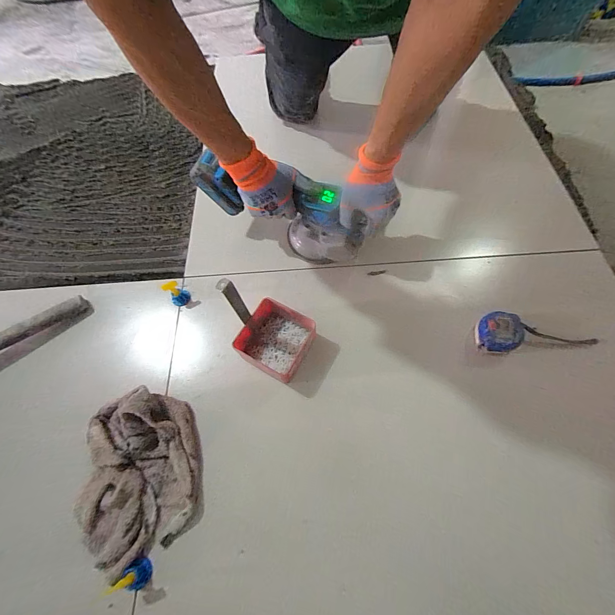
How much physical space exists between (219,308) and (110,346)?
0.740 ft

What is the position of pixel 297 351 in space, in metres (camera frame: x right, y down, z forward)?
(-0.016, 0.072, 0.480)

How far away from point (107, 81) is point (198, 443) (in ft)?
3.588

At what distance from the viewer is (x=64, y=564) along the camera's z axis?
1.515 ft

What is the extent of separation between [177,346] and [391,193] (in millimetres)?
428

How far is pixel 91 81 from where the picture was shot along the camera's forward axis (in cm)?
89.1

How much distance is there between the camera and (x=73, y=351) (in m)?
0.536

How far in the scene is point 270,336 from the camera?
0.499m

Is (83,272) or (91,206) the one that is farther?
(91,206)

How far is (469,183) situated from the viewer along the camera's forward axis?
0.775 metres

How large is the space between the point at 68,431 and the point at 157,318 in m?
0.239

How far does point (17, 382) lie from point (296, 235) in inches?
21.76

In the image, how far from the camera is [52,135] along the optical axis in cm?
78.9

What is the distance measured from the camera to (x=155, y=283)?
58.2cm

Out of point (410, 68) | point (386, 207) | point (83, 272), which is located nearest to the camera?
point (410, 68)

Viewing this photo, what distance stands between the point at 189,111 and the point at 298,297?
1.057 feet

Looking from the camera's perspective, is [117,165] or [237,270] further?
[117,165]

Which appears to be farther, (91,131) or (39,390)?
(91,131)

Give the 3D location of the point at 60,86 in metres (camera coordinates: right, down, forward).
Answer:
(-0.749, -0.670, 0.889)

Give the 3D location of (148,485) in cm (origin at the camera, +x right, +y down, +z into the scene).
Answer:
(-21.8, 24.4, 40.2)

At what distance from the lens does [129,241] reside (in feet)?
2.052

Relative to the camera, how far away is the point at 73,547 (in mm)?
478

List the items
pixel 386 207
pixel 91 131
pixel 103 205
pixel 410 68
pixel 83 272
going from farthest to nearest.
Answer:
1. pixel 91 131
2. pixel 103 205
3. pixel 83 272
4. pixel 386 207
5. pixel 410 68
